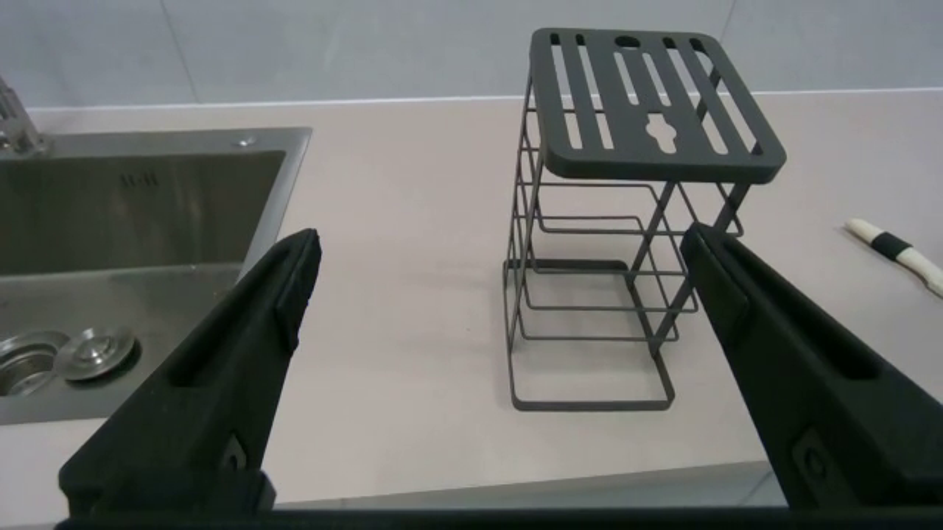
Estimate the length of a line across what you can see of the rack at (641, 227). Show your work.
Physical size ≈ 24.9 cm
Endpoints: (620, 409), (665, 32)
Apparent size = √((665 - 620)² + (409 - 32)²) = 380 px
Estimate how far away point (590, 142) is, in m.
0.223
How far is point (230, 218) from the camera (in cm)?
62.8
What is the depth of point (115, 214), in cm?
61.6
